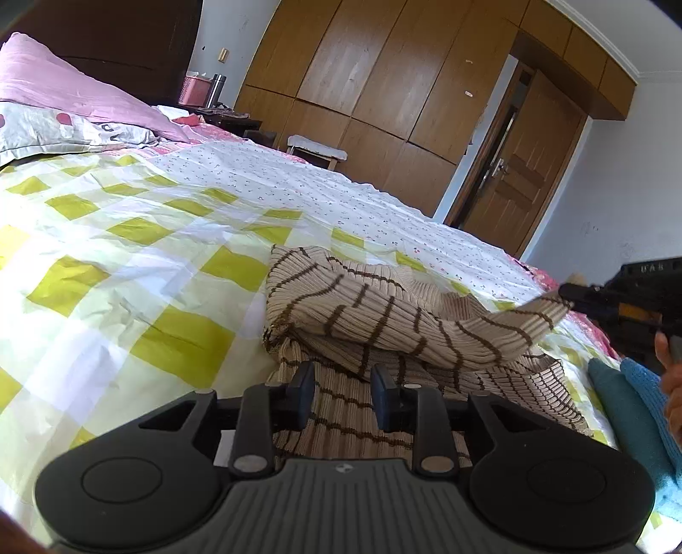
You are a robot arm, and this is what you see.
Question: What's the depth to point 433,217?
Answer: 229.8cm

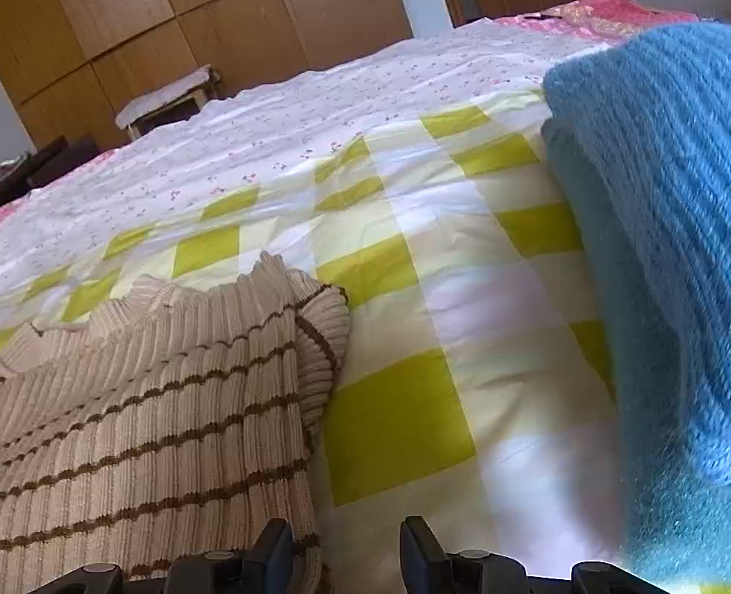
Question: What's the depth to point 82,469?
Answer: 20.4cm

